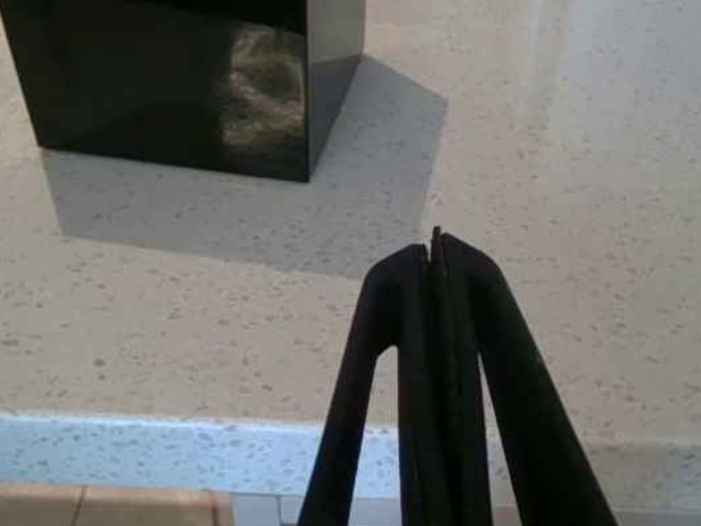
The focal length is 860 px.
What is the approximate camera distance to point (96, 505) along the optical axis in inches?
47.00

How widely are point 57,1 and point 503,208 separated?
0.655ft

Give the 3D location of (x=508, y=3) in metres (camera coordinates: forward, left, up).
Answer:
(0.522, -0.095, 0.155)

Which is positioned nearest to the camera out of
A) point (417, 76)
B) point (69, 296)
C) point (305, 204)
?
point (69, 296)

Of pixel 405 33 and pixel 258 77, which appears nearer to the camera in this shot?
pixel 258 77

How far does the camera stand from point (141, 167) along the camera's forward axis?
15.29 inches

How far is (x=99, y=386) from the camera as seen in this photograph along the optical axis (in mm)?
293

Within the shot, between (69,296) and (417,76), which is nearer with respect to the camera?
(69,296)

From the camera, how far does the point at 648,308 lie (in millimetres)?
332

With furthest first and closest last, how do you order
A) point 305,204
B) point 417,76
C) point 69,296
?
point 417,76 → point 305,204 → point 69,296

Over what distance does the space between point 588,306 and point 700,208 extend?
8.9 cm

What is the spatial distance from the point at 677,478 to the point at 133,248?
223mm

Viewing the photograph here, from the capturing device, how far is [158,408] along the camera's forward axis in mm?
288

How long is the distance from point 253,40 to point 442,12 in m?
0.20

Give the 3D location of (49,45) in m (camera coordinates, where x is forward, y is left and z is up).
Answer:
(0.360, 0.124, 0.089)

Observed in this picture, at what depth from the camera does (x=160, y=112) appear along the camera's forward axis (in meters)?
0.37

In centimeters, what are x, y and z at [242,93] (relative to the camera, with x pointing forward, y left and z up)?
(35.5, 4.4, 6.8)

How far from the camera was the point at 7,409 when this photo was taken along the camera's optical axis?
287 millimetres

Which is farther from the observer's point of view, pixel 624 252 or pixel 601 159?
pixel 601 159

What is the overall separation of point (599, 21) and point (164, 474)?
0.36 m

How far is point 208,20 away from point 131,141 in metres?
0.07

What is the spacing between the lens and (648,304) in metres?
0.33

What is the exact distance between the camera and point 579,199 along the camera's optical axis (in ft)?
1.25
